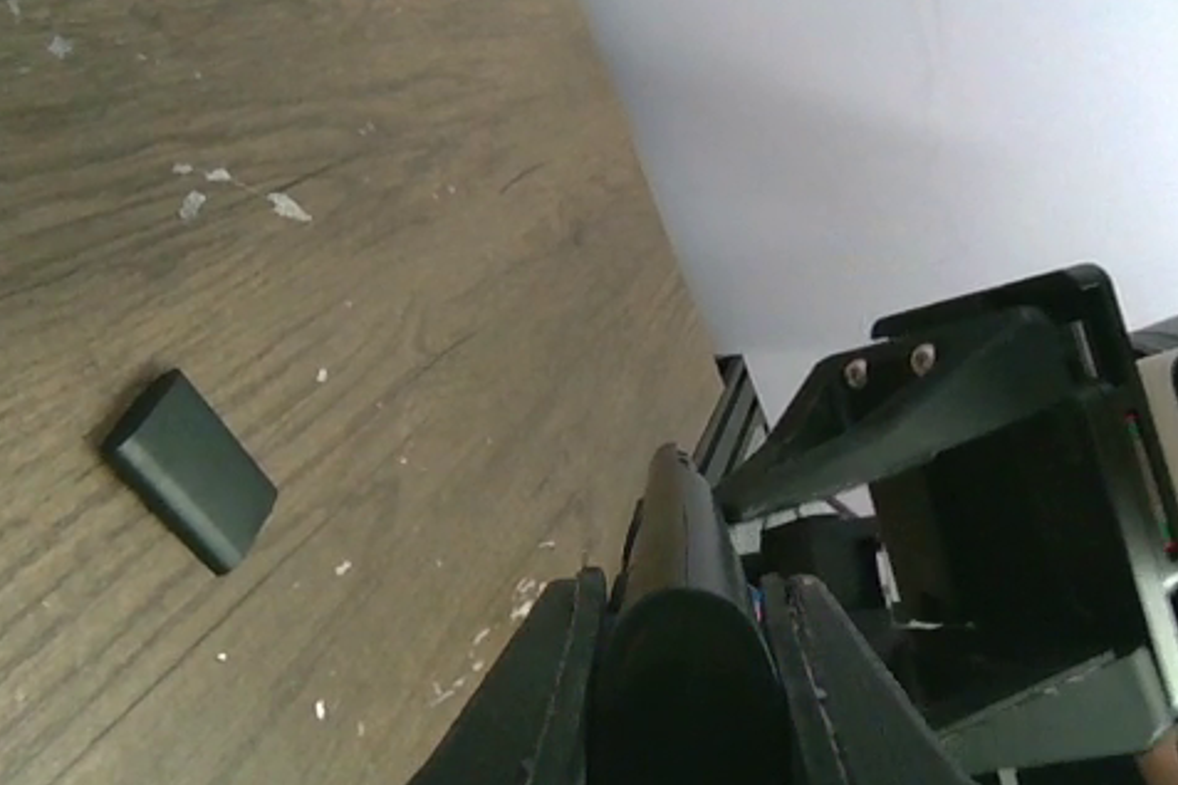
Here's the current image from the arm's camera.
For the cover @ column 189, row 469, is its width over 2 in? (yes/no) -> no
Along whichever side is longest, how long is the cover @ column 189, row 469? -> about 2.5 in
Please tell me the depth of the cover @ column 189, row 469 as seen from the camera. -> about 12.5 in
